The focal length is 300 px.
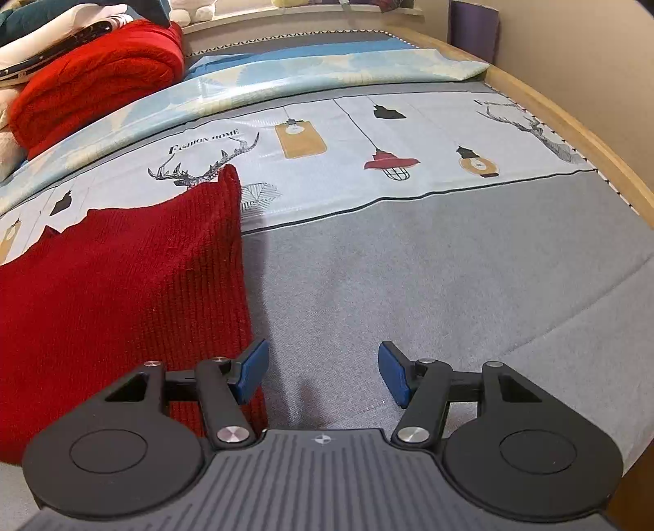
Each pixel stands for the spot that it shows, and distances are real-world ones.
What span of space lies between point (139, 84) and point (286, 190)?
25.07 inches

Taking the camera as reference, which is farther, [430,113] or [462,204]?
[430,113]

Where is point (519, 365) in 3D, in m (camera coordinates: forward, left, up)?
(0.207, -0.161, -0.075)

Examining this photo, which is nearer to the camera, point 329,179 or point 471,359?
point 471,359

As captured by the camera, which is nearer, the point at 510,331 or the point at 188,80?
the point at 510,331

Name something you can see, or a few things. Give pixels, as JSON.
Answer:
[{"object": "red blanket", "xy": [94, 77]}]

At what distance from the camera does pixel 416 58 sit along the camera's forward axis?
68.4cm

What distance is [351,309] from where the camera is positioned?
9.91 inches

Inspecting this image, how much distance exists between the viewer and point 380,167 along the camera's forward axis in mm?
371

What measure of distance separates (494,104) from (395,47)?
48.8cm

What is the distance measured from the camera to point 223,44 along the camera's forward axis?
0.916 m

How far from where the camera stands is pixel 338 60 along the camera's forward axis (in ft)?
2.179

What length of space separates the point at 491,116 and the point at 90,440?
0.680 metres

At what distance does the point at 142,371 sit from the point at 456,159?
0.440 meters

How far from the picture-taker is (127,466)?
41 millimetres

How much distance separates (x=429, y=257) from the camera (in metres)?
0.281

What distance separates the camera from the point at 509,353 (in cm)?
21.6

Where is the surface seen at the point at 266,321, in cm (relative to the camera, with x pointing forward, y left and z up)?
(24.7, 4.8, -3.8)
